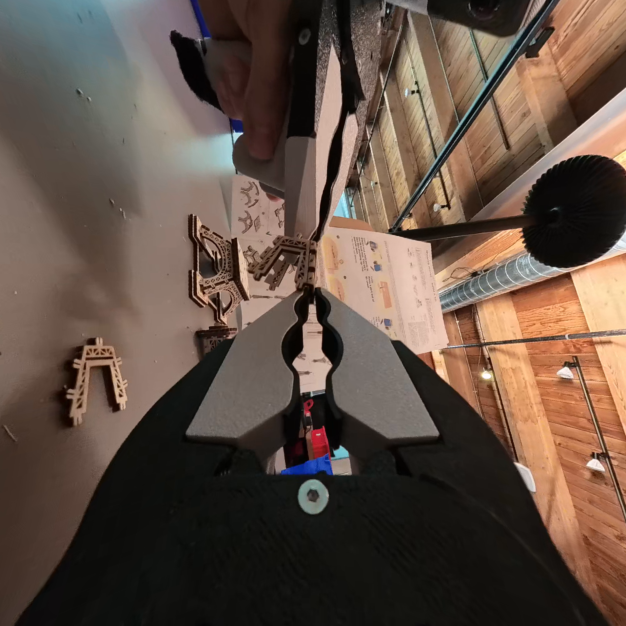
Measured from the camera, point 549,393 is 300 cm away.
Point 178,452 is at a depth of 6 cm.
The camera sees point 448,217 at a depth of 433 cm.
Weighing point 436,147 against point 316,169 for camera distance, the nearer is point 316,169.
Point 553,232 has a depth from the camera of 106 cm.
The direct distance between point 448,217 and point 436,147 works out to 118 cm.
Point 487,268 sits 295 cm from the camera.
